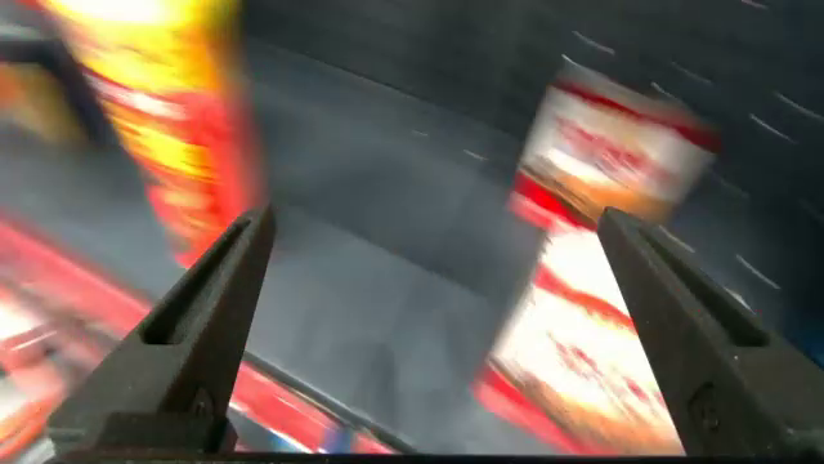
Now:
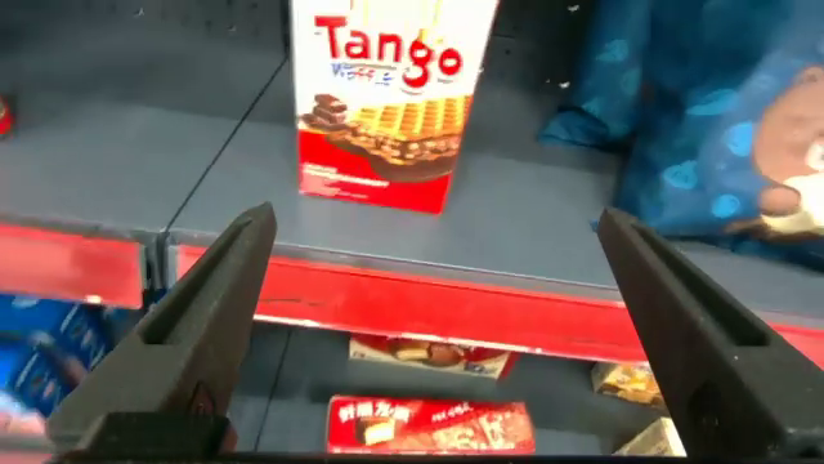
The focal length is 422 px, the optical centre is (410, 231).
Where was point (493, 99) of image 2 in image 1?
hidden
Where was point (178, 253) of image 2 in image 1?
[360, 432]
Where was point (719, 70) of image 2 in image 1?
out of view
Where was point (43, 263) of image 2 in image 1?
[261, 398]
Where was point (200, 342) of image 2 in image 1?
on the gripper
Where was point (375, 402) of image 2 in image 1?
out of view
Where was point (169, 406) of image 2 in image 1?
on the gripper
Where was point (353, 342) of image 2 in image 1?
hidden
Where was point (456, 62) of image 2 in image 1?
hidden
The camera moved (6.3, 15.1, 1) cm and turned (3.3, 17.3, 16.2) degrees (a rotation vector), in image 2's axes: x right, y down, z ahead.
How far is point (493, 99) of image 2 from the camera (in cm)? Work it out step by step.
In image 1: hidden, so can't triangulate
Depth ≈ 43.6 cm
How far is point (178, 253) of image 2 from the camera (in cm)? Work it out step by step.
In image 1: (360, 432)
Lens distortion: small
Without the rotation = (360, 432) rotated by (-3.3, -17.3, -16.2) degrees = (290, 503)
Disparity in y = 503 - 253 = 250 px
Pixels from centre = 503 - 231 = 272 px
Depth = (focal length · move down - pixels from centre · move ahead) / disparity = (422 · 15.1 - 272 · 1) / 250 = (6372.2 - 272) / 250 = 6100.2 / 250 = 24.4 cm
